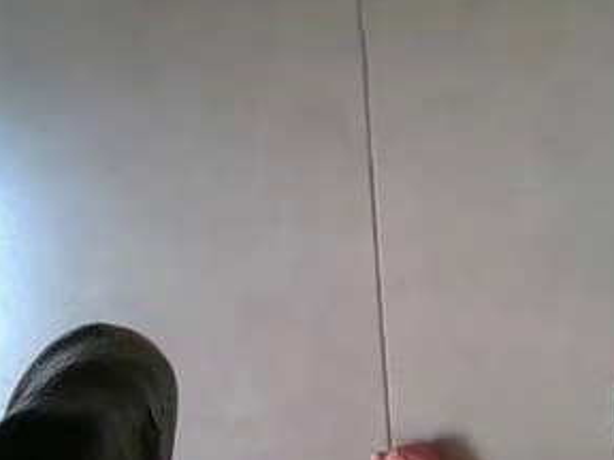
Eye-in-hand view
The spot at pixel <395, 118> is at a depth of 64.0 centimetres.
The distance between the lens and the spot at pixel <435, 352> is 64.8 centimetres.
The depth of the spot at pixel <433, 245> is 64.2 centimetres.
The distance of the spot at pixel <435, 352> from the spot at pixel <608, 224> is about 15.8 centimetres.
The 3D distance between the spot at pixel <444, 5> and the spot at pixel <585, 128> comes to 13.1 centimetres.
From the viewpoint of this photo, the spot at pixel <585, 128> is 60.1 centimetres away.
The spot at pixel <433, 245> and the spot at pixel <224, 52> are 21.5 centimetres apart.
